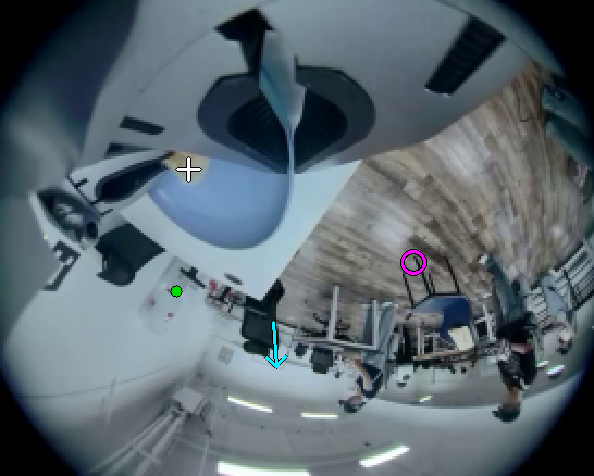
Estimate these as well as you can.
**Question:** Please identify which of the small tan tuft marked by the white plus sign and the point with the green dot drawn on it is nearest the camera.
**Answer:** The small tan tuft marked by the white plus sign sits closer.

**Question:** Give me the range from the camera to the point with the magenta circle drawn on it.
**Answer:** About 3.7ft.

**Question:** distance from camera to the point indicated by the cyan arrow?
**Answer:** About 12.5ft from the camera.

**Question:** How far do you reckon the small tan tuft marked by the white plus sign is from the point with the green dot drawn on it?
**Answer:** My estimate is 5.0ft.

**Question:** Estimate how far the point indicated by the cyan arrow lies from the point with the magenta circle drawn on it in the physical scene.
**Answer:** Just about 17.2ft.

